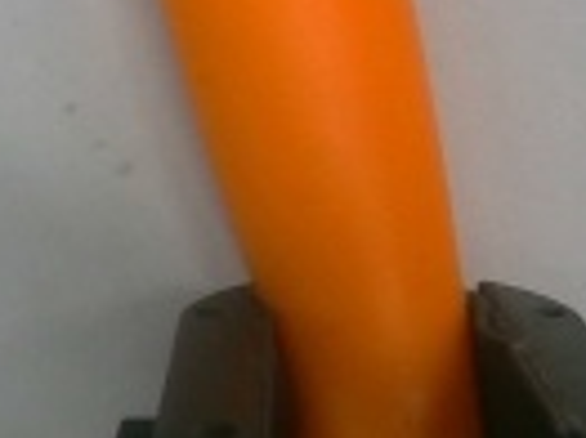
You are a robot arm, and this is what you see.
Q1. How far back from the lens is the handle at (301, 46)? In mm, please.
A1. Approximately 82 mm.

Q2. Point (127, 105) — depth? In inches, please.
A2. Estimated at 4.3 in.

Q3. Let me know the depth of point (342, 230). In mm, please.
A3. 84 mm or so.

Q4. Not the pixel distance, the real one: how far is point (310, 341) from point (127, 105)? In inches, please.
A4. Looks like 1.6 in.

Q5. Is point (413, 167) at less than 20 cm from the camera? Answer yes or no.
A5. Yes.

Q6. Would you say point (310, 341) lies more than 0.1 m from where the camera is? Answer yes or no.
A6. No.

